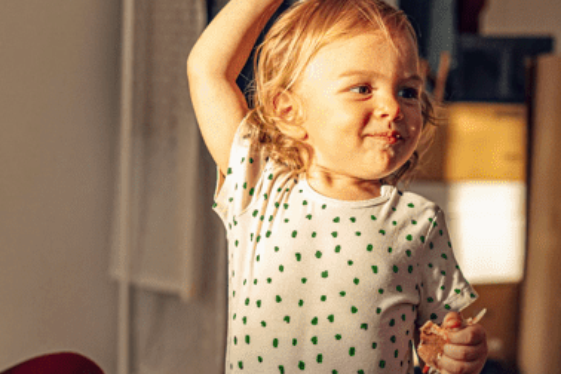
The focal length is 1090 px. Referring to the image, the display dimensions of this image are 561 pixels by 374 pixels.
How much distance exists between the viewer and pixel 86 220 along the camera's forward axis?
3.53 metres

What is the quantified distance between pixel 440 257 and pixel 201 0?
1.63 m

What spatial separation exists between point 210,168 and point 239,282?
1.55 m

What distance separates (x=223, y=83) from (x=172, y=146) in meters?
1.57

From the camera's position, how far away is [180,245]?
9.53ft

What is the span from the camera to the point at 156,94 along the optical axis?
3.07m

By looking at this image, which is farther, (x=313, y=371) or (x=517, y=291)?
(x=517, y=291)

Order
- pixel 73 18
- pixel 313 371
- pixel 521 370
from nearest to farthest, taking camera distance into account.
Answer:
pixel 313 371, pixel 521 370, pixel 73 18

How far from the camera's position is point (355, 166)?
1.29 m

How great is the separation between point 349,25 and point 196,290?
1687 mm

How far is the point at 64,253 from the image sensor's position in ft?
11.5

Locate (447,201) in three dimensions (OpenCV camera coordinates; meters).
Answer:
(0.43, 0.04, 2.77)

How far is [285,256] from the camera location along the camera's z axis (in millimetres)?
1283

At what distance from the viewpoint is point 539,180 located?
2736 mm

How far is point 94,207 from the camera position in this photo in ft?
11.6

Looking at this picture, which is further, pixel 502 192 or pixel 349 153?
pixel 502 192

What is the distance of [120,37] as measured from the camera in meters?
3.54

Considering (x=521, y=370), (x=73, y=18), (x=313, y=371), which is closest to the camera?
(x=313, y=371)

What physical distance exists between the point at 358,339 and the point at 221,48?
405 mm

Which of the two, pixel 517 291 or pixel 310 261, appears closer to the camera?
pixel 310 261

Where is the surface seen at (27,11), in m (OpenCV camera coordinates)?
(-0.76, -0.53, 3.38)

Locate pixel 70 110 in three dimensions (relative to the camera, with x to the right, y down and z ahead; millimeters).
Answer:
(-655, -236, 3472)

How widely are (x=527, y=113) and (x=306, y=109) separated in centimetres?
160
